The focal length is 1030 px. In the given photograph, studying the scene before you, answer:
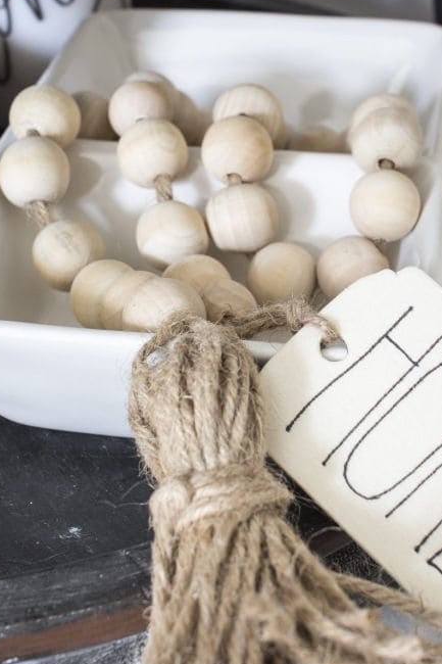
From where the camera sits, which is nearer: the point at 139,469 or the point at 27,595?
the point at 27,595

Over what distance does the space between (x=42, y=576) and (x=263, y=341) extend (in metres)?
0.09

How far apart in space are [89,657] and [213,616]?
5cm

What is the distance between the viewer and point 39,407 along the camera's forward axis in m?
0.33

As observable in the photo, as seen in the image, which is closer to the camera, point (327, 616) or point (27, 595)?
point (327, 616)

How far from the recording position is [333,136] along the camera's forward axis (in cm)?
43

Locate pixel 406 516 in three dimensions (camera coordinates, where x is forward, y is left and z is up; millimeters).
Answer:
(276, -49, -49)

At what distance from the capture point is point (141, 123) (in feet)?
1.26

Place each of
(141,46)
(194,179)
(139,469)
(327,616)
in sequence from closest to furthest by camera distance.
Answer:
(327,616), (139,469), (194,179), (141,46)

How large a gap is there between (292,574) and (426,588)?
44mm

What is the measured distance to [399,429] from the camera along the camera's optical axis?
0.94ft

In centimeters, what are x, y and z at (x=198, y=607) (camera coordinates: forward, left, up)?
(25, 1, -6)

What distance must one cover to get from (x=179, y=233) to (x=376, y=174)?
72mm

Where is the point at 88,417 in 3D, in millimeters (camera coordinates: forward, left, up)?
(330, 42, -27)

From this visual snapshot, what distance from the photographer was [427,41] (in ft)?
1.49

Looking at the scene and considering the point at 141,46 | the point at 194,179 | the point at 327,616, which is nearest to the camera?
the point at 327,616

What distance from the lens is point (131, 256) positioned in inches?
15.5

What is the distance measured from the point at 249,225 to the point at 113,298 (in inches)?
2.5

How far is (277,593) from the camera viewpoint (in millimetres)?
244

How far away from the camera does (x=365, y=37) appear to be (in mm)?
464

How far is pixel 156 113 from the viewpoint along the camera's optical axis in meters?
0.41

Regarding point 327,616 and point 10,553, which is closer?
point 327,616

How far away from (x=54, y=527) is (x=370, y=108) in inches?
7.9
